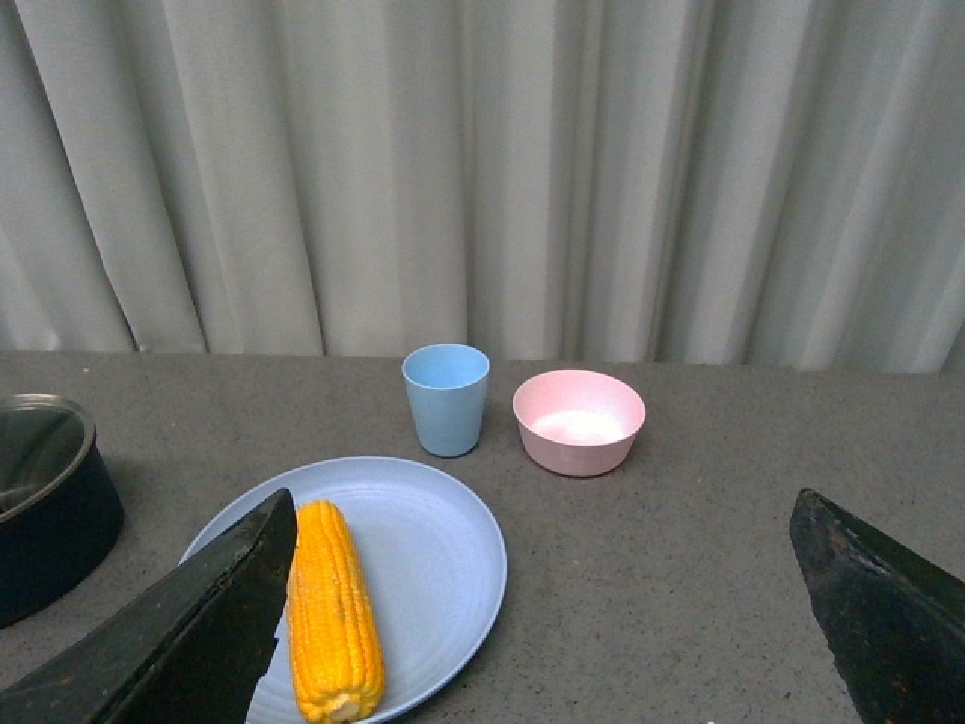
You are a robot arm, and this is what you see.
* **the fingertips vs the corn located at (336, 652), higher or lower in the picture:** higher
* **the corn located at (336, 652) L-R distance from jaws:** left 89 millimetres
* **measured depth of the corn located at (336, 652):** 329 millimetres
